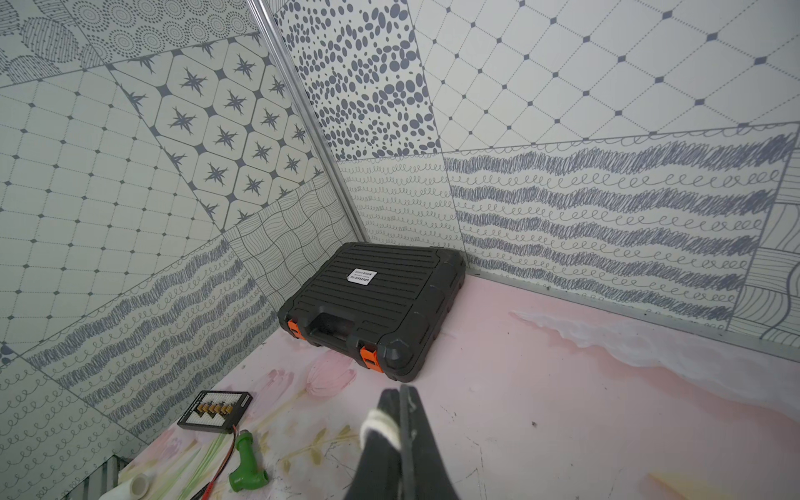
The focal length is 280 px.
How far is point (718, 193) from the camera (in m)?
0.326
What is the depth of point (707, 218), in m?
0.345
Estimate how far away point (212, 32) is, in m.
0.602
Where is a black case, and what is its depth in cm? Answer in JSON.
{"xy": [379, 321], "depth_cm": 51.4}
